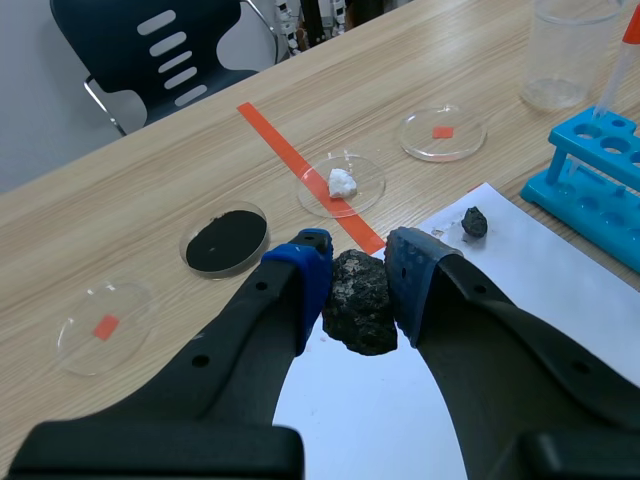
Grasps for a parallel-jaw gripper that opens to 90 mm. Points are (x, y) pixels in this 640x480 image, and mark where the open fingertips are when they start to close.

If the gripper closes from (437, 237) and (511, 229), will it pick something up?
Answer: Yes

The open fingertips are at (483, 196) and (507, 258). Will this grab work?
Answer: No

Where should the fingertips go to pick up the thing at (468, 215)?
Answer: [[448, 233], [496, 223]]

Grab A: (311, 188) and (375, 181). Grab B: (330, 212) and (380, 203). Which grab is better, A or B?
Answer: A

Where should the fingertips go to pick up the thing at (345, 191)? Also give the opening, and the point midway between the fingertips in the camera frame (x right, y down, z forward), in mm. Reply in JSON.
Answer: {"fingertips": [[318, 191], [365, 181]], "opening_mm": 48, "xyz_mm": [19, -62, 398]}

